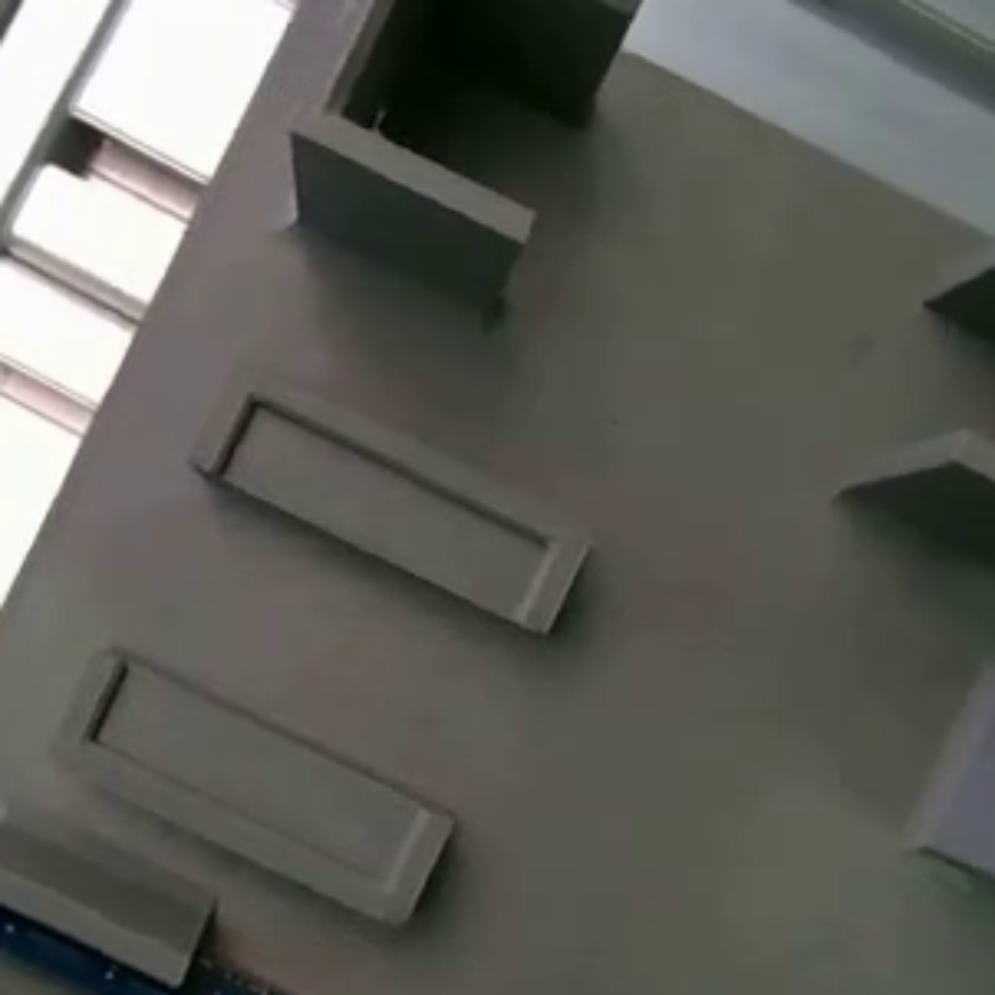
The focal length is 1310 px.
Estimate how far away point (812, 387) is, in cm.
20.2
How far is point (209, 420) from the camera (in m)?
0.190
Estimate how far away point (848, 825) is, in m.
0.203
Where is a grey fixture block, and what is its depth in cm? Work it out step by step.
Position in the image: (281, 446)
Endpoints: (222, 416), (572, 585)
Apparent size = sqrt((572 - 222)^2 + (585 - 416)^2) = 389 px
Actual size: about 5.6 cm
Distance = focal length * actual size / apparent size = 1310 * 5.6 / 389 = 18.9 cm
